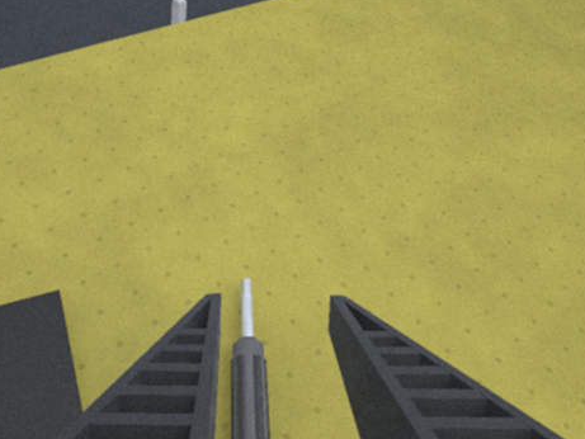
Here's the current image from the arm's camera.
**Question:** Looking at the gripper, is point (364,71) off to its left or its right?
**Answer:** right

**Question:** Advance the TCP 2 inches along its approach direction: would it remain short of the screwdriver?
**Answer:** yes

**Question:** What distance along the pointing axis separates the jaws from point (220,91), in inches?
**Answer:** 10

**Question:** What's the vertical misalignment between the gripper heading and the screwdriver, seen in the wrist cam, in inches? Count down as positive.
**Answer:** 3

